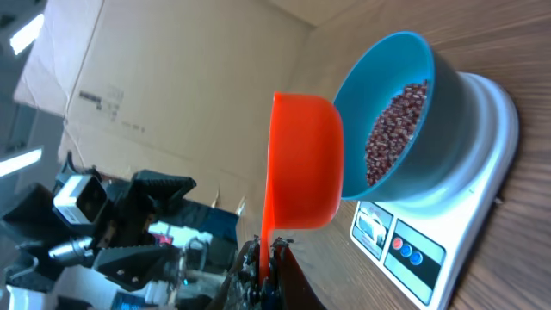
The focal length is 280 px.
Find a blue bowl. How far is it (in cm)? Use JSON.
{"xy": [400, 63], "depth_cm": 29.6}
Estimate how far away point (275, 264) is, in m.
0.077
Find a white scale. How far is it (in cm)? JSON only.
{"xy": [435, 220], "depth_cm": 25.3}
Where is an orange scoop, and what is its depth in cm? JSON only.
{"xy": [306, 138], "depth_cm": 10.3}
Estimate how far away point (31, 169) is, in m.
3.077
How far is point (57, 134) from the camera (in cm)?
302.6
